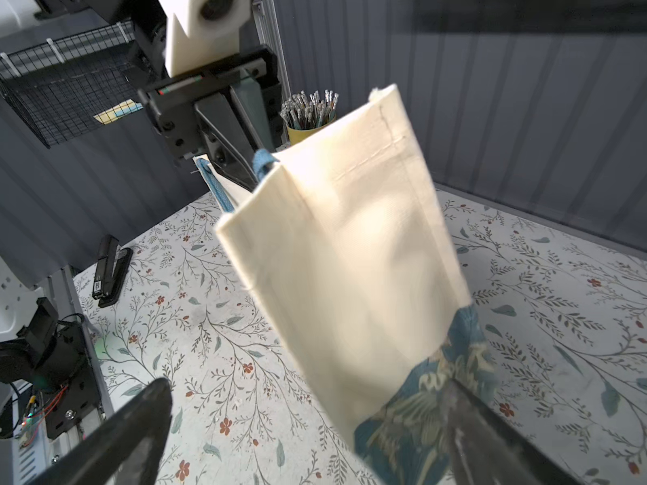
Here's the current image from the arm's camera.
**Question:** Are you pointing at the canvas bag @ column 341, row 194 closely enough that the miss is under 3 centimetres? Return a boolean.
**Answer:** false

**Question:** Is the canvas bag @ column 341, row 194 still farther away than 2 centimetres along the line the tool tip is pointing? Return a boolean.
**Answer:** true

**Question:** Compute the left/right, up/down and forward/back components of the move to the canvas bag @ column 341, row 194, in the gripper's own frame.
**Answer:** 1.4 centimetres to the right / 5.1 centimetres up / 5.2 centimetres forward

